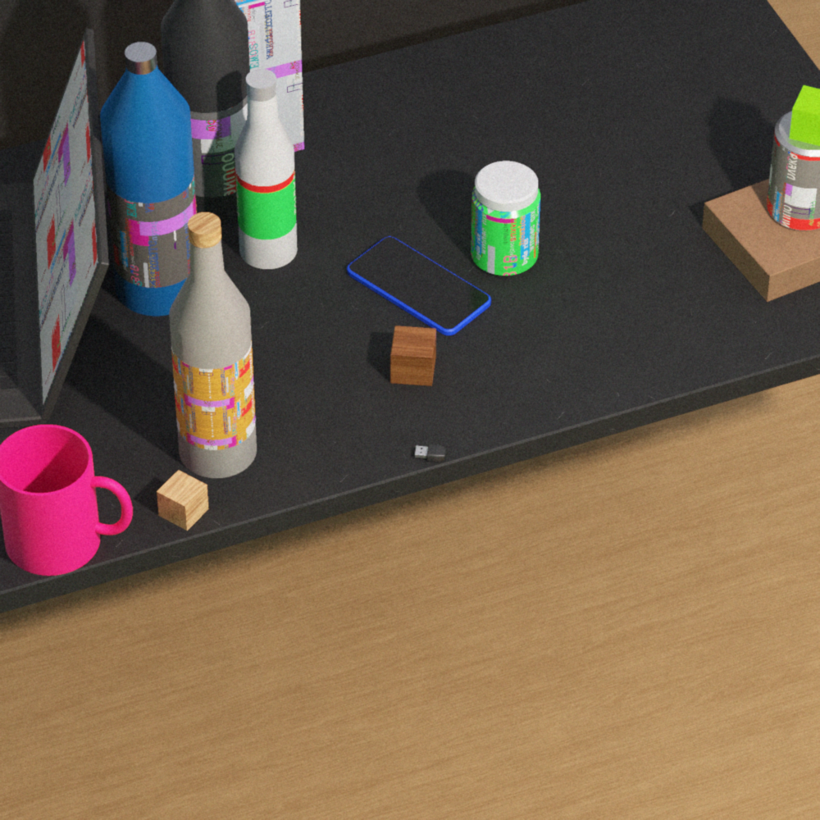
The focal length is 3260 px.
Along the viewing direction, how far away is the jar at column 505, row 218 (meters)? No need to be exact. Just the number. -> 3.3
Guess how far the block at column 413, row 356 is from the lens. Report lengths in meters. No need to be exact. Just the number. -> 3.2
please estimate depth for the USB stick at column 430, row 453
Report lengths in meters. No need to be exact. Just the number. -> 3.2
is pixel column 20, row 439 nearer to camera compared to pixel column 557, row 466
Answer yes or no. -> Yes
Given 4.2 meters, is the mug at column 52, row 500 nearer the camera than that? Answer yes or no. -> Yes
